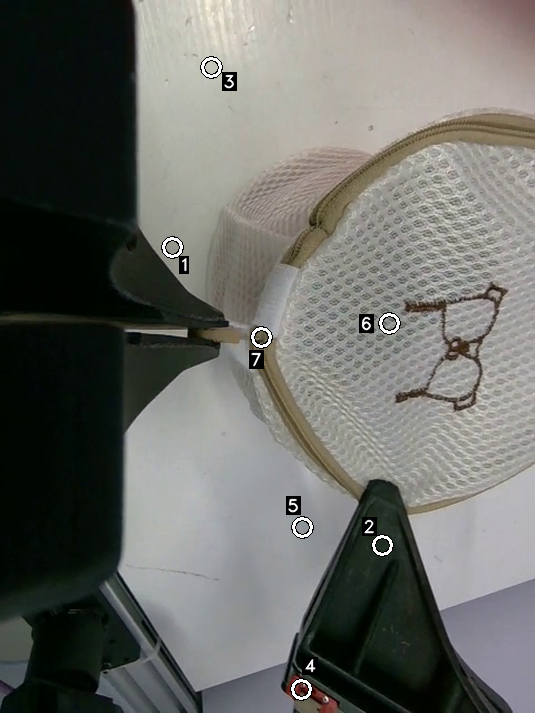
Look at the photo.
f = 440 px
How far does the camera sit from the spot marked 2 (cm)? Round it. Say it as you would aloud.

twenty centimetres

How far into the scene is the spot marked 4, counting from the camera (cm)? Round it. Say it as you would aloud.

seventeen centimetres

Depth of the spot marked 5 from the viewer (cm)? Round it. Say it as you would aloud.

forty-four centimetres

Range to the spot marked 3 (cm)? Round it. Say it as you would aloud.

twenty-four centimetres

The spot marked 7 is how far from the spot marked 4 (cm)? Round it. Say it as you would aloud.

fourteen centimetres

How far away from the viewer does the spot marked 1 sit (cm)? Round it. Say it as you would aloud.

twenty-eight centimetres

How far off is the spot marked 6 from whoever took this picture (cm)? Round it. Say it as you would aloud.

sixteen centimetres

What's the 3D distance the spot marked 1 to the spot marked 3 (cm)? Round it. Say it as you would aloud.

ten centimetres

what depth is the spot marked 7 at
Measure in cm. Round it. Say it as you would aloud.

fifteen centimetres

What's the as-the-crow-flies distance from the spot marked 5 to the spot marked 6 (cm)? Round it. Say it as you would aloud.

thirty-four centimetres

